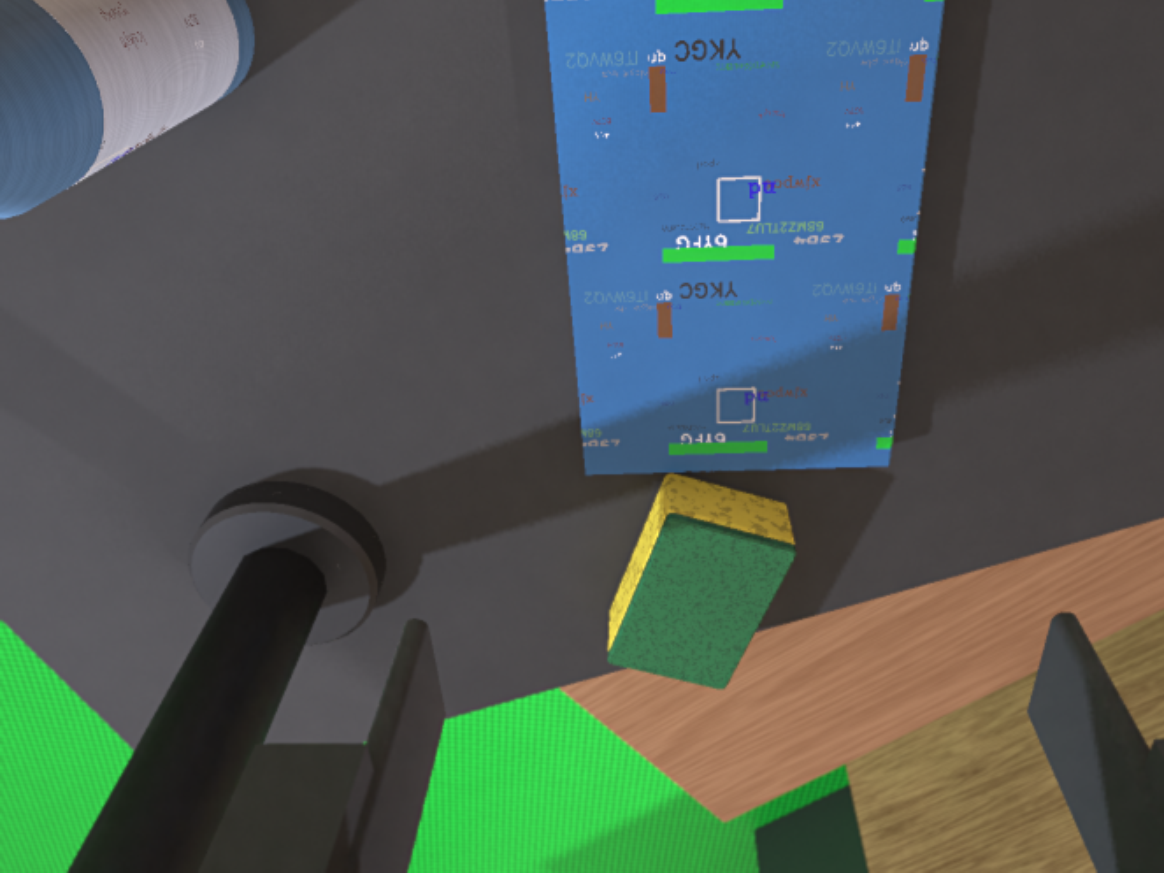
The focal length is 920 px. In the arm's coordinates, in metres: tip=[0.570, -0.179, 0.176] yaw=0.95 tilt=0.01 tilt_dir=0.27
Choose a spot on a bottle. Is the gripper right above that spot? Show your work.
Bottle: at (109, 57)
Going straight down, the gripper lands at: (682, 187)
Offset right in the picture ≈ -0.154 m
Offset up in the picture ≈ 0.067 m
Picture right, in the arm's axes = (cos(yaw), sin(yaw)) = (cos(0.95), sin(0.95)) = (0.582, 0.813)
Picture up, in the arm's axes = (-sin(yaw), cos(yaw)) = (-0.813, 0.582)
Move = offset right * picture right + offset up * picture up = -0.154 * (0.582, 0.813) + 0.067 * (-0.813, 0.582) = (-0.144, -0.086) m
Target = tip + move = (0.570, -0.179) + (-0.144, -0.086) = (0.426, -0.265) m
Distance to move = sqrt((-0.144)^2 + (-0.086)^2) = 0.168 m
Lined up (within 0.02 m)? 0.168 >= 0.02, so no
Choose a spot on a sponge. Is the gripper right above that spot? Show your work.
Sponge: at (699, 582)
Going straight down, the gripper lands at: (682, 187)
Offset right in the picture ≈ 0.006 m
Offset up in the picture ≈ -0.175 m
Picture right, in the arm's axes = (cos(yaw), sin(yaw)) = (cos(0.95), sin(0.95)) = (0.582, 0.813)
Picture up, in the arm's axes = (-sin(yaw), cos(yaw)) = (-0.813, 0.582)
Move = offset right * picture right + offset up * picture up = 0.006 * (0.582, 0.813) + (-0.175) * (-0.813, 0.582) = (0.146, -0.097) m
Target = tip + move = (0.570, -0.179) + (0.146, -0.097) = (0.716, -0.276) m
Distance to move = sqrt(0.146^2 + (-0.097)^2) = 0.175 m
Lined up (within 0.02 m)? 0.175 >= 0.02, so no
